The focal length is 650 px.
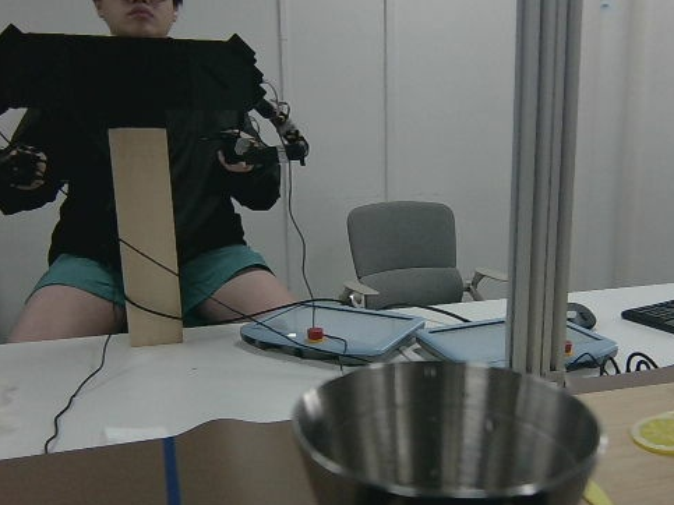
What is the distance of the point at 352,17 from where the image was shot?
2.54m

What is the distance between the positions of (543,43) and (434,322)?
72.7 cm

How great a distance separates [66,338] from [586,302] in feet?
3.71

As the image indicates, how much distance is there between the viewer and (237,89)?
1180 millimetres

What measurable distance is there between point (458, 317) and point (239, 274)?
0.52 metres

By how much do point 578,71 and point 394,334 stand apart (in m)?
0.62

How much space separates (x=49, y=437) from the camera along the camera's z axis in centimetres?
87.0

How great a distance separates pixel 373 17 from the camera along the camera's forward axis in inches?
100.84

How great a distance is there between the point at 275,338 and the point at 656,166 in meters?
1.97

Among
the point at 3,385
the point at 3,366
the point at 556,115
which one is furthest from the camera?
the point at 3,366

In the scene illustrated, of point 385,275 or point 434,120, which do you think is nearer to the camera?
point 385,275

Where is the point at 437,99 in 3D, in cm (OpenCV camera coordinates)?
(42.1, -63.9, 271.1)

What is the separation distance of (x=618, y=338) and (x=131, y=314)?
92.1 cm

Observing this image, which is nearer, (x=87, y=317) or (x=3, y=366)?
(x=3, y=366)

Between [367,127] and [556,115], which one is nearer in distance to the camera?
[556,115]

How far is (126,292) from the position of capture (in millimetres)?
1202

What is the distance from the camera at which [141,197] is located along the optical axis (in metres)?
1.18

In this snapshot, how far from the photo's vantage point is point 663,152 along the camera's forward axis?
246.5 centimetres

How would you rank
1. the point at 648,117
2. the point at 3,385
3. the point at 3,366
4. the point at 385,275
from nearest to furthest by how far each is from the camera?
the point at 3,385 < the point at 3,366 < the point at 385,275 < the point at 648,117

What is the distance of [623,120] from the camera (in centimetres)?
262.4

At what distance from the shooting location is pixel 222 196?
5.260 ft

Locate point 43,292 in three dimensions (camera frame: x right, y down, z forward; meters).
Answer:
(-0.617, 0.085, 1.408)

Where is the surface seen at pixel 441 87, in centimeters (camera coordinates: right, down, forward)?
(43.7, -69.0, 270.7)
